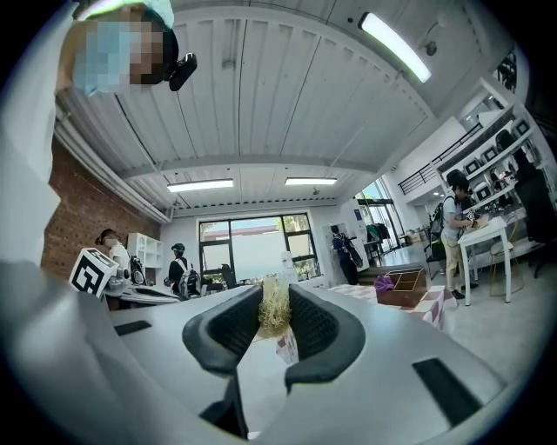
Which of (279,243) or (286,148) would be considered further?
(279,243)

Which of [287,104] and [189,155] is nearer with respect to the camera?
[287,104]

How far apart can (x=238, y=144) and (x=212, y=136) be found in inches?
16.39

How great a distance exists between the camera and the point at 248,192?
3.330m

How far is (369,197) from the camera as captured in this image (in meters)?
4.860

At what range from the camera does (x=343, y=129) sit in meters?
1.852

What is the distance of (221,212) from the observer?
3.695 m

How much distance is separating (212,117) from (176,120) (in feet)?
1.638

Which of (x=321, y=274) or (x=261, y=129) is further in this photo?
(x=321, y=274)

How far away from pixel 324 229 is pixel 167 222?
455.0cm

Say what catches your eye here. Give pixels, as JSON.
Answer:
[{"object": "scrubber", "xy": [273, 311]}]

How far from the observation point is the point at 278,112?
4.874 ft

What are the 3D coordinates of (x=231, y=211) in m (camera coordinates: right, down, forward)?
(-1.328, -0.272, 3.757)

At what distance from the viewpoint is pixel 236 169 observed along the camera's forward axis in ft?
7.982

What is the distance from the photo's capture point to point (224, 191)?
10.092ft

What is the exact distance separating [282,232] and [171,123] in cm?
383.0

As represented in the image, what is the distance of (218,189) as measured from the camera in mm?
2941

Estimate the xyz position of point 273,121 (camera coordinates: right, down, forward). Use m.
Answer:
(-0.046, -1.422, 1.608)
